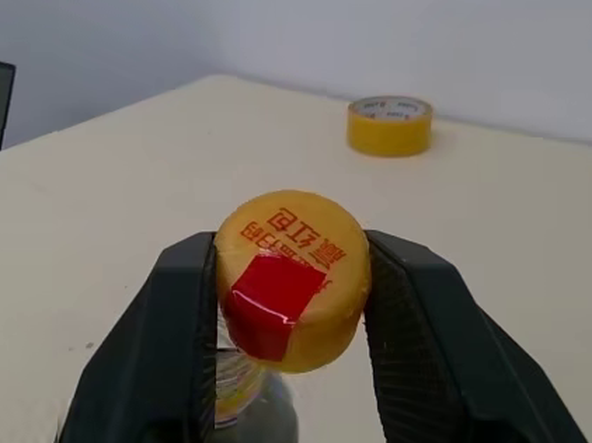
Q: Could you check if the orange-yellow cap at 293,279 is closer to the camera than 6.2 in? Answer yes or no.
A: yes
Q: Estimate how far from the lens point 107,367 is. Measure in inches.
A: roughly 2.5 in
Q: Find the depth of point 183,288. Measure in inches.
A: roughly 3.0 in
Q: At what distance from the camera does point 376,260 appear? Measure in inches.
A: roughly 3.6 in
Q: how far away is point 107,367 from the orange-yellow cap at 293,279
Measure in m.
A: roughly 0.032 m
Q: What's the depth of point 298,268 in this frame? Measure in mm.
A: roughly 87 mm
